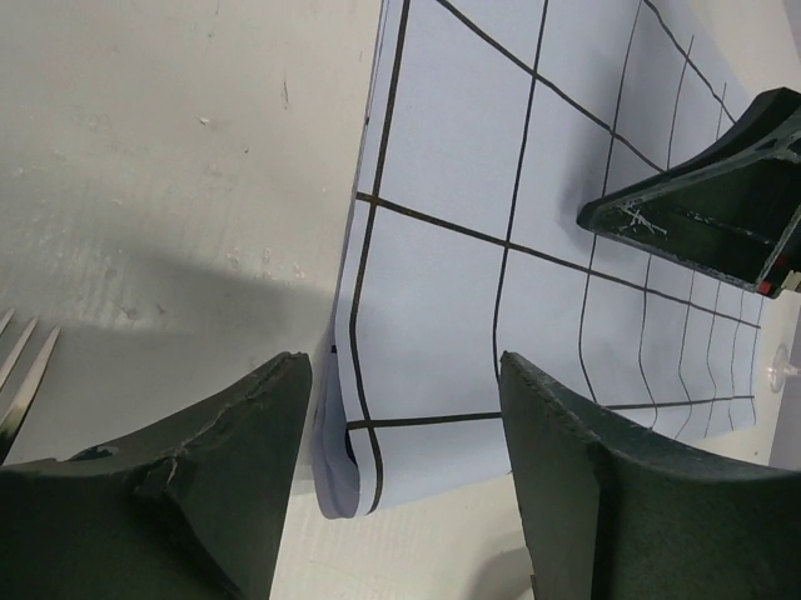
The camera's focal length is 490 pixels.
Q: Give me the fingertip distance to the fork. Measure in mm. Tell me briefly.
A: Straight-line range from the fingertips to the fork: 99 millimeters.
